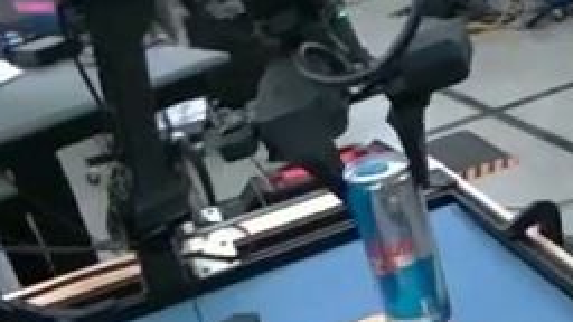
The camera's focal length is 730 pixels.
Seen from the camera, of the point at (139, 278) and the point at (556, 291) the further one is the point at (139, 278).
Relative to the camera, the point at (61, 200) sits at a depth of 128.7 cm.
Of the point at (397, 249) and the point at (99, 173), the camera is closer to the point at (397, 249).
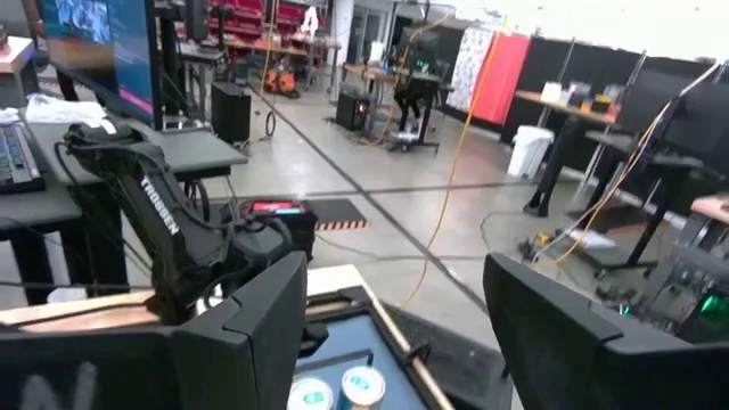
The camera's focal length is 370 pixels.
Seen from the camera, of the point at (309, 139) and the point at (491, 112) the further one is the point at (491, 112).
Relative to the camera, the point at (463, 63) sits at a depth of 550.3 cm.
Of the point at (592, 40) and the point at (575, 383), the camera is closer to the point at (575, 383).
